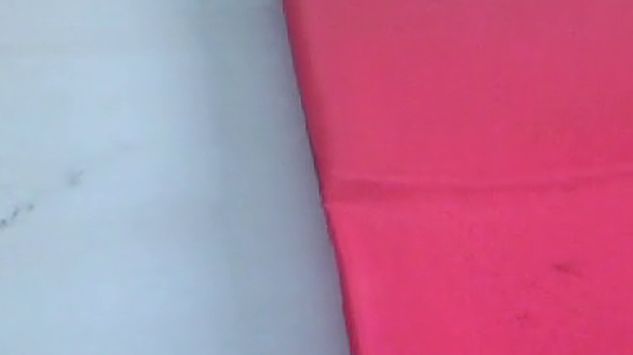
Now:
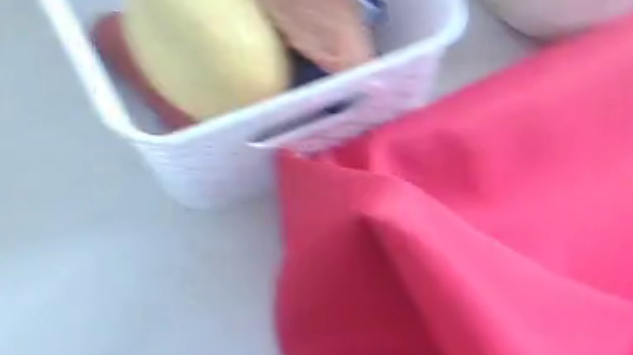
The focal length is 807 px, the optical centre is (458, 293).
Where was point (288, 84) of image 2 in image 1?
out of view
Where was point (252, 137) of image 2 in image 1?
out of view
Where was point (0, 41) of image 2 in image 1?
out of view
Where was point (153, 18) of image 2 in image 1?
out of view
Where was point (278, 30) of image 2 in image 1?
out of view
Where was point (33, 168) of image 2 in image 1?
out of view
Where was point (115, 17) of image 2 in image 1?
out of view
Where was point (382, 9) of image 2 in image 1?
out of view
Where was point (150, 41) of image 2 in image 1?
out of view
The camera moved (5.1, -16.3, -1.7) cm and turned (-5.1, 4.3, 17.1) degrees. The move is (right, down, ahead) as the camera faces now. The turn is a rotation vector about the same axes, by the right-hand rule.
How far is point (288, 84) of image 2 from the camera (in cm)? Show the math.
Same point in image 1: out of view, so can't triangulate
Depth: about 34.0 cm
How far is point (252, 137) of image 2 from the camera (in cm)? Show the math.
Same point in image 1: out of view, so can't triangulate
Depth: about 32.5 cm
